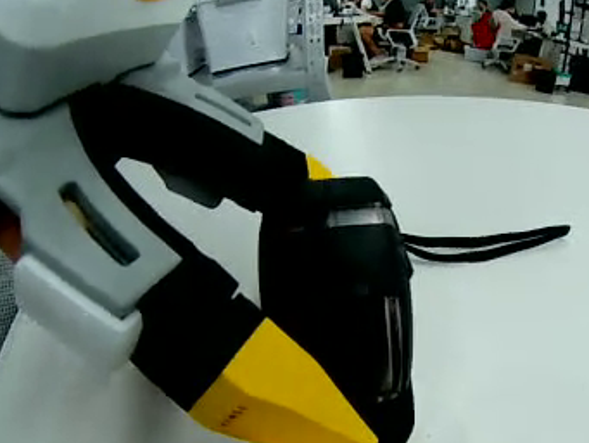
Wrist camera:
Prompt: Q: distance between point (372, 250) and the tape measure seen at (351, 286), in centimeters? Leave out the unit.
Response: 1

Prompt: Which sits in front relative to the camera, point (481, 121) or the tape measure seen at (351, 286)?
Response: tape measure seen at (351, 286)

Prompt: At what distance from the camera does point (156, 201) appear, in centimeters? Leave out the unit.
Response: 32

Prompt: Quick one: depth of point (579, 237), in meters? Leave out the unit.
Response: 0.20

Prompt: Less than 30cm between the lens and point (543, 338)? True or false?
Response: true

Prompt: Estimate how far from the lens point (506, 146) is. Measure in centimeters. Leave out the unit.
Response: 33

